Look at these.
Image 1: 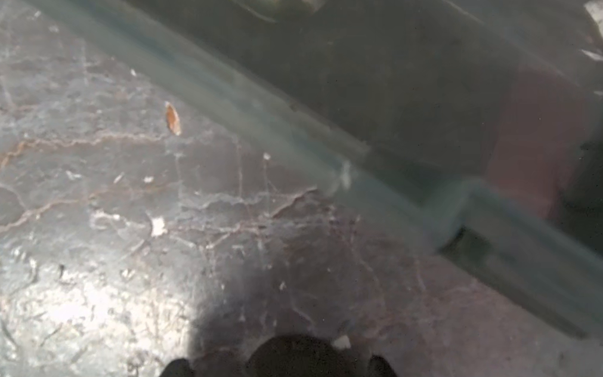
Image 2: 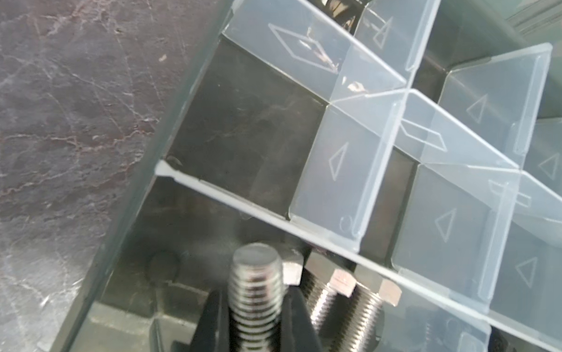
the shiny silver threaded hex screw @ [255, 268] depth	8.7 centimeters
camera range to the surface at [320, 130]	16.5 centimeters
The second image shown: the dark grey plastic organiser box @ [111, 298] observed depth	13.3 centimeters
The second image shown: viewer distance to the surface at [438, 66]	20.2 centimeters
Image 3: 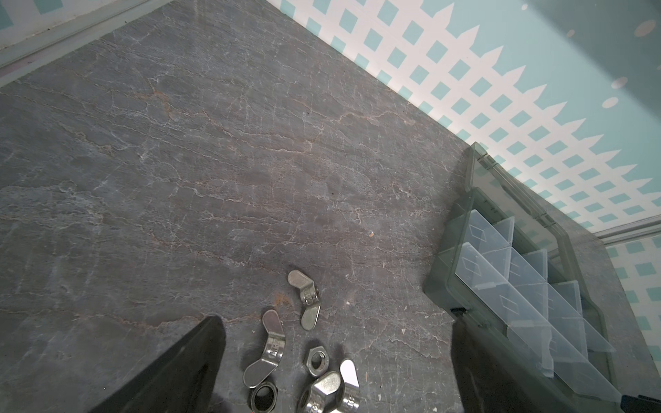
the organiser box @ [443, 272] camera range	29.1 centimeters
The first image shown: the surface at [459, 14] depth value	8.9 centimeters
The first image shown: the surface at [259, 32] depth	8.9 centimeters
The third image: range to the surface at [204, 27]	34.2 centimeters
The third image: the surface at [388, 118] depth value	44.6 centimeters
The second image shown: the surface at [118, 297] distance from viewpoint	13.4 centimeters
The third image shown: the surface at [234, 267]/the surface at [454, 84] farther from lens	the surface at [454, 84]
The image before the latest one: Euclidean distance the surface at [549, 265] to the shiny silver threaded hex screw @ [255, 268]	19.3 centimeters
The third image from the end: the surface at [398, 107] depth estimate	9.2 centimeters
